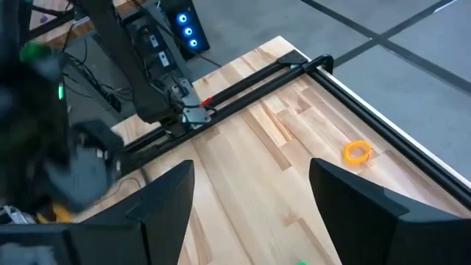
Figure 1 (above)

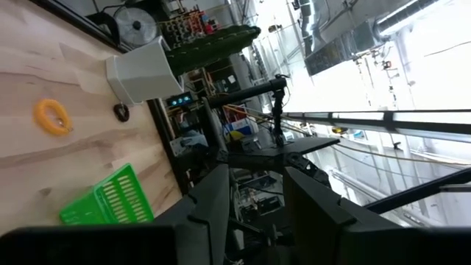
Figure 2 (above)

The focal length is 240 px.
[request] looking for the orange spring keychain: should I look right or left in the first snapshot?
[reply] right
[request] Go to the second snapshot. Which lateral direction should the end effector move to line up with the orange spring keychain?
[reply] left
